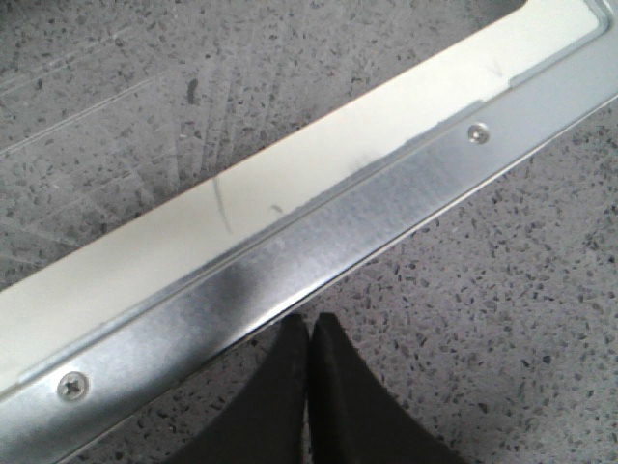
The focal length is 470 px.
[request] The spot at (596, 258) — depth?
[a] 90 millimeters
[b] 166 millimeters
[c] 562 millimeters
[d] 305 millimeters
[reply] b
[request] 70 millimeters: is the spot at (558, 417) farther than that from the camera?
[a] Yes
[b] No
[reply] a
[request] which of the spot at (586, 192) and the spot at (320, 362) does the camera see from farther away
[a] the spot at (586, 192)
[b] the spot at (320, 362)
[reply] a
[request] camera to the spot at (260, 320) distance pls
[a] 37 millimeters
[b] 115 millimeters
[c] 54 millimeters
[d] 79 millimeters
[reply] b
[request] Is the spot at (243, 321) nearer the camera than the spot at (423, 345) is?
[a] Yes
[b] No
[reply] a
